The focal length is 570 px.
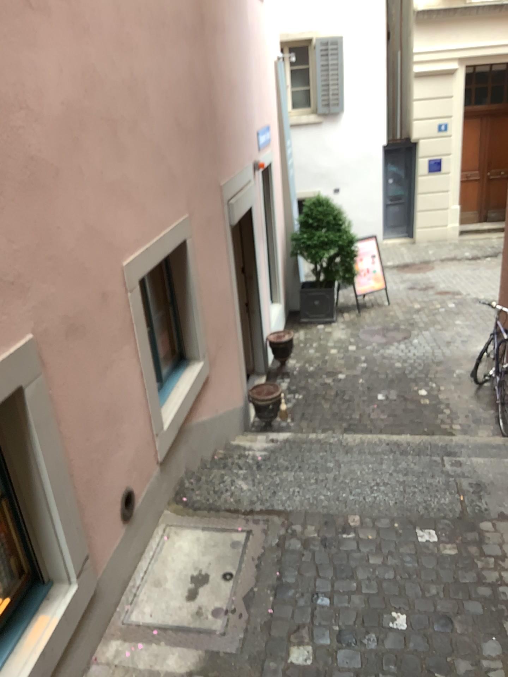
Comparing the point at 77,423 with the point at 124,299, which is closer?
the point at 77,423

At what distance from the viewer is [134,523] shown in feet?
10.1

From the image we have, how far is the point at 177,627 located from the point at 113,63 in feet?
8.98

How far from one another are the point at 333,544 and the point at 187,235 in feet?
7.18

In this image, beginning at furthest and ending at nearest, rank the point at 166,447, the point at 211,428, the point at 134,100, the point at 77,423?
the point at 211,428 > the point at 166,447 > the point at 134,100 > the point at 77,423

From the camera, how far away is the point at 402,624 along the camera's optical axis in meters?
2.54

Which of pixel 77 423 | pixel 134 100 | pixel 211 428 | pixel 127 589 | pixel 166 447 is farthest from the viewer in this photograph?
pixel 211 428

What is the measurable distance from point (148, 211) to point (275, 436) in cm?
248

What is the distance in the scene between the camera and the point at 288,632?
101 inches

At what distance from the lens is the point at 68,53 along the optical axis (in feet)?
7.87

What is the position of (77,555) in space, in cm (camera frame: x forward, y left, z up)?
(237, 73, -93)

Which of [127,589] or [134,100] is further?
[134,100]

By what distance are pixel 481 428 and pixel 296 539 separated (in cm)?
240

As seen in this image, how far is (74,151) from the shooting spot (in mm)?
2406

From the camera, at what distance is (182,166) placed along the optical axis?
393 centimetres

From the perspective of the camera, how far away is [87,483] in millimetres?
2516

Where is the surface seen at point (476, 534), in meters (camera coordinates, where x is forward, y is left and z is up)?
(3.02, -1.19, -1.08)

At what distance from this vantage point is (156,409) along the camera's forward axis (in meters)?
3.36

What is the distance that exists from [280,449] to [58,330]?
2.58m

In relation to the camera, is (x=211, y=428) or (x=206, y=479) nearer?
(x=206, y=479)

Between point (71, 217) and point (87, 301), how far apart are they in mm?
377

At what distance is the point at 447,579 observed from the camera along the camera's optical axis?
109 inches

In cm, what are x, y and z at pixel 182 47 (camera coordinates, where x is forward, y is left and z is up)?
(402, 50, 200)
